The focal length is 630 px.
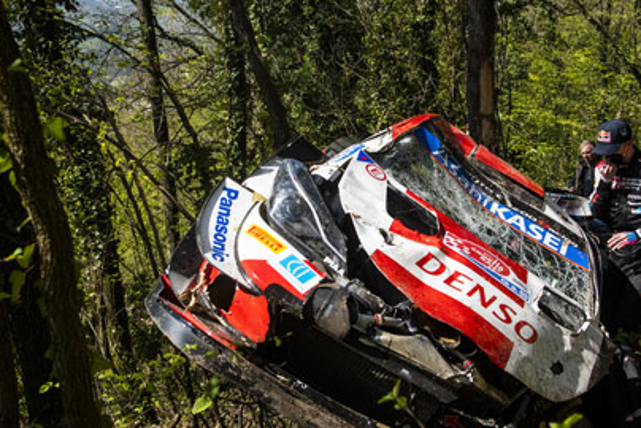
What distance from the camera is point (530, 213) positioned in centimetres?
505

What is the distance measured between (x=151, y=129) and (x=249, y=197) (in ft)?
28.8

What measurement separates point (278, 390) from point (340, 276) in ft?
2.69

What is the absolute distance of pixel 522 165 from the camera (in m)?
14.7

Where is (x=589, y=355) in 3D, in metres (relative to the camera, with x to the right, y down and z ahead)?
(1.71, 0.90, 3.90)

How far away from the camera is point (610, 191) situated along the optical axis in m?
5.42

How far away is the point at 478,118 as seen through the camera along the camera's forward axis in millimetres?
7155

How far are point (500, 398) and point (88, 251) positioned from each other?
5.11m

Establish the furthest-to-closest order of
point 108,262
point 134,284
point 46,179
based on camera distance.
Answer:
point 134,284 > point 108,262 > point 46,179

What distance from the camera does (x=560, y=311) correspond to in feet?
13.3

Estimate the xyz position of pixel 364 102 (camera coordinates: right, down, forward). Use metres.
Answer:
(0.98, -2.48, 13.89)

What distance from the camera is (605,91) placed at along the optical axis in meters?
13.8

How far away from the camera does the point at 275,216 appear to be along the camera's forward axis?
14.7 feet

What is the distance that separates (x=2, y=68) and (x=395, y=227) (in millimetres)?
2628

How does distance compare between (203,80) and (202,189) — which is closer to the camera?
(202,189)

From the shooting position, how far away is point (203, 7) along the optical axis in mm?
21914

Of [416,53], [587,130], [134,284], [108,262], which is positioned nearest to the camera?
[108,262]

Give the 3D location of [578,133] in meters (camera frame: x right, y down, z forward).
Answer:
(6.52, -2.03, 15.53)

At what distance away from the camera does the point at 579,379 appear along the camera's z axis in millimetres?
3834

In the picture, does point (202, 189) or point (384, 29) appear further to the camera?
point (384, 29)

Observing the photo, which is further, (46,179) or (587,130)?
(587,130)

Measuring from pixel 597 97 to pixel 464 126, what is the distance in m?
4.94

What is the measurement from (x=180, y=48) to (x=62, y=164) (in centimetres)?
713
